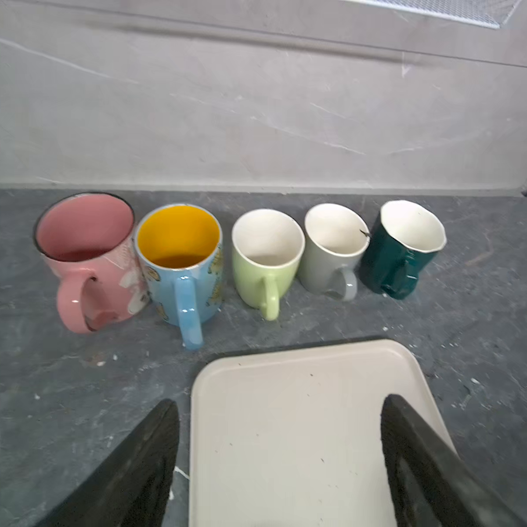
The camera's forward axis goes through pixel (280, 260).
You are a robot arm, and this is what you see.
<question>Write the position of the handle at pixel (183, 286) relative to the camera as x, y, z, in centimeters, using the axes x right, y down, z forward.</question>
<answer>-9.1, 3.2, 27.4</answer>
